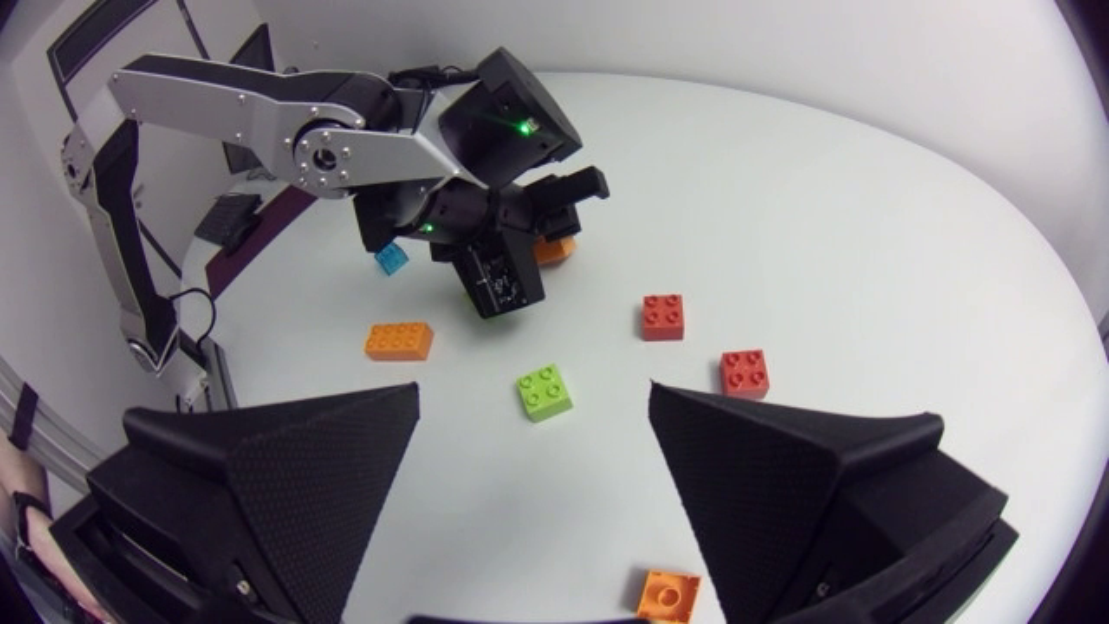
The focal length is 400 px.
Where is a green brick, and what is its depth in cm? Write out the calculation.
Pixel: (541, 387)
Edges: (533, 371), (552, 414)
Size in pixels = sqrt((552 - 533)^2 + (414 - 371)^2) = 47 px
Actual size: about 3.4 cm
Depth = focal length * actual size / size in pixels = 400 * 3.4 / 47 = 28.9 cm
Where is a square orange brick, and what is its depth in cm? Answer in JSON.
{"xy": [667, 598], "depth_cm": 16.3}
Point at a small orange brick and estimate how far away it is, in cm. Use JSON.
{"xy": [399, 340], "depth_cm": 34.1}
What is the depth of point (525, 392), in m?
0.28
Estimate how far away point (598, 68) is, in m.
0.75
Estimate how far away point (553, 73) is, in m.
0.81
